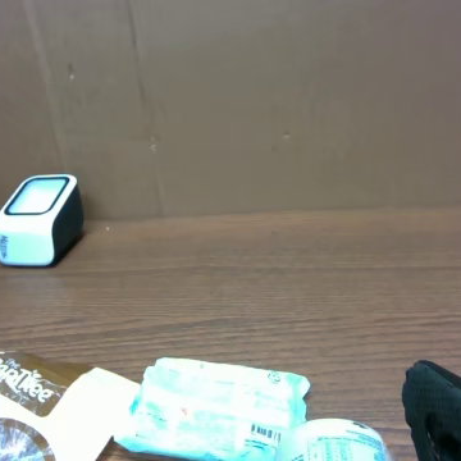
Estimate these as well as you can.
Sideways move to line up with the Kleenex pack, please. 5 mm right
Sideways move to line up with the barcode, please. 33 mm right
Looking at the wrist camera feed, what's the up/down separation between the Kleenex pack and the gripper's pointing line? 158 mm down
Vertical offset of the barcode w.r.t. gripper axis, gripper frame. 156 mm down
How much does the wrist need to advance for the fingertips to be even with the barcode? About 115 mm
